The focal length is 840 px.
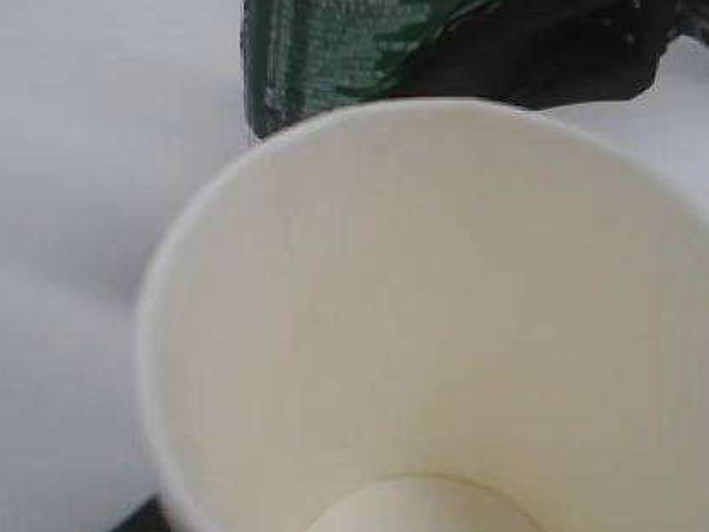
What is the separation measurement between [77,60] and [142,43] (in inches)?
1.16

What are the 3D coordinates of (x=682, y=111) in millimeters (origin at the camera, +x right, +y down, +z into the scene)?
(144, -68, 358)

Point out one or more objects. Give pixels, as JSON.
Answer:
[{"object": "bottle", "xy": [334, 26]}, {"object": "cup", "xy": [466, 386]}]

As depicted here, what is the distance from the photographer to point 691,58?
0.400 m

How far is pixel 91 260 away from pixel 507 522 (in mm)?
161

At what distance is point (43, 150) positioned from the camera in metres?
0.307

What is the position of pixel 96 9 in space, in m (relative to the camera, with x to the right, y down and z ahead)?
(-0.117, -0.117, 0.400)

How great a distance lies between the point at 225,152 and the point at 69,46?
107 mm

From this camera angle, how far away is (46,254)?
26.4cm

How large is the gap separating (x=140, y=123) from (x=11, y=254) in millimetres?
82

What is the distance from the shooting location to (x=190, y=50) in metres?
0.372

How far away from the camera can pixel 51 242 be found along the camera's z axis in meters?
0.268

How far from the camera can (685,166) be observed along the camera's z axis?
0.322 meters

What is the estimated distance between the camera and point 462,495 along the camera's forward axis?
0.512 feet

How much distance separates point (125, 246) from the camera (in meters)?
0.267
